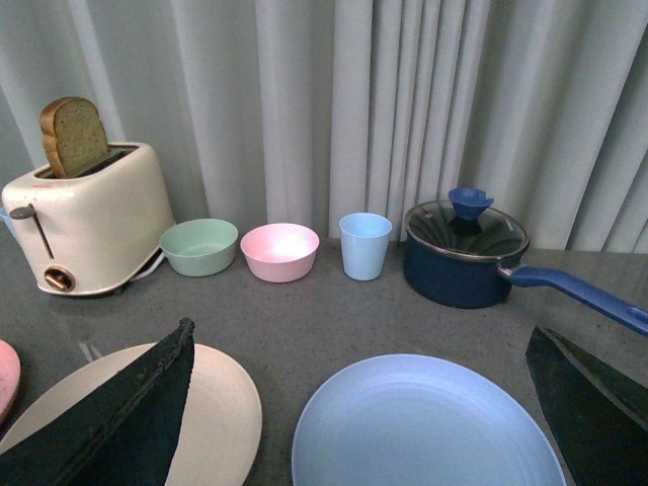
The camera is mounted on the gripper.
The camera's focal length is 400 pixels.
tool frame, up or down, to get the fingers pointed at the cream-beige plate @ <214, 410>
Down
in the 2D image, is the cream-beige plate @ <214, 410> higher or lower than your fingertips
Lower
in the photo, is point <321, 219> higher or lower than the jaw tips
Higher
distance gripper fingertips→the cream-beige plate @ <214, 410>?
33.6 centimetres
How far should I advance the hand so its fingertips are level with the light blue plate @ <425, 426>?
17.1 centimetres
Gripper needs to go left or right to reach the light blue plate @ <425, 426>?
Right
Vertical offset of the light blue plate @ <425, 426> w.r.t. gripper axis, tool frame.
27.0 centimetres down
